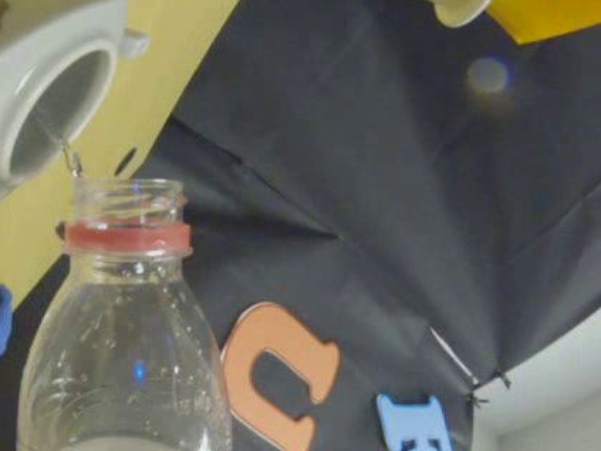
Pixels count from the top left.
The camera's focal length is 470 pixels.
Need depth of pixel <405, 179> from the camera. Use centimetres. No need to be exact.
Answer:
119cm
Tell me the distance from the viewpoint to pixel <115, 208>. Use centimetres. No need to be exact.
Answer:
10cm
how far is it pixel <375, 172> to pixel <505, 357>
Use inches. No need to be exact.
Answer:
44in
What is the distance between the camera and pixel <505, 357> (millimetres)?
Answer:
1703mm
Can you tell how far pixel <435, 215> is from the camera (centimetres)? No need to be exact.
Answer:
125cm
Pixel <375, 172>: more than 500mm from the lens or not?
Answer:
yes
